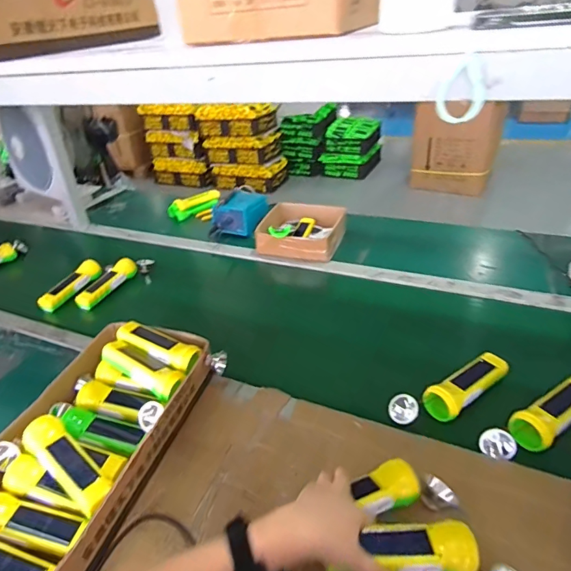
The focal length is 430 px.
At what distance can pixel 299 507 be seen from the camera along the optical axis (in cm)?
46.4

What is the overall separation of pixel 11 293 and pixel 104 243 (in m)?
0.300

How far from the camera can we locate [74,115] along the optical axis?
5.502 feet

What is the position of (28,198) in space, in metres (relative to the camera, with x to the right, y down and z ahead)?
(-0.968, -0.329, 1.542)

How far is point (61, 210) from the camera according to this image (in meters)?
1.389

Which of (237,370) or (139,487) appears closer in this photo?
(139,487)

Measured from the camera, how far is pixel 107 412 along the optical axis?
0.678 metres

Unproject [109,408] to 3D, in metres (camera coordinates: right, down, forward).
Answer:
(-0.284, 0.196, 0.683)

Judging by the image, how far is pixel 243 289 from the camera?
4.025ft

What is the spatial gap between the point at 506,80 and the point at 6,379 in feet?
3.026

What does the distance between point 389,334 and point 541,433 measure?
0.428 m

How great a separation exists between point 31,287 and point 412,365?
1080 mm

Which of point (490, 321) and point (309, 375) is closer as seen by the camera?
point (490, 321)

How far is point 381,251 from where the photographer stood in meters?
1.117

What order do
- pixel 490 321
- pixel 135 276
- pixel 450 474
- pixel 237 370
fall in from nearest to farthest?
pixel 450 474 → pixel 490 321 → pixel 135 276 → pixel 237 370

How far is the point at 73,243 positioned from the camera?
1.298 m

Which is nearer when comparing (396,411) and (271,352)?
(396,411)

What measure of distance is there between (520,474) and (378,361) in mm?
464

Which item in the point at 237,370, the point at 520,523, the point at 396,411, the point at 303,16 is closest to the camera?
the point at 303,16

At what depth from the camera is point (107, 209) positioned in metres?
1.403

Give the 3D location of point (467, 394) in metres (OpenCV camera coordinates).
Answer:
(0.279, 0.166, 0.680)

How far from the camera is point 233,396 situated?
2.430 ft

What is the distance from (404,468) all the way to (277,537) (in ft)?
0.689
